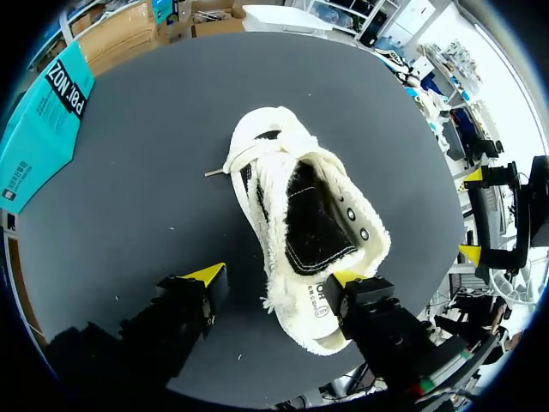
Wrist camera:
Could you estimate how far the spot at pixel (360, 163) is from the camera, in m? 0.240 metres.
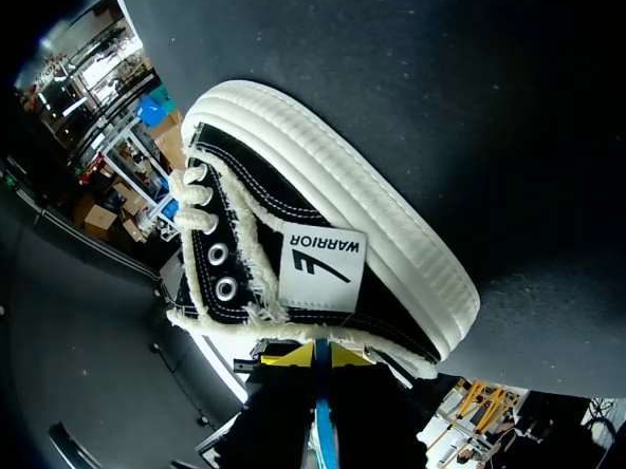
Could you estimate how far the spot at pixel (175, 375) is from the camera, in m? 2.359 metres.
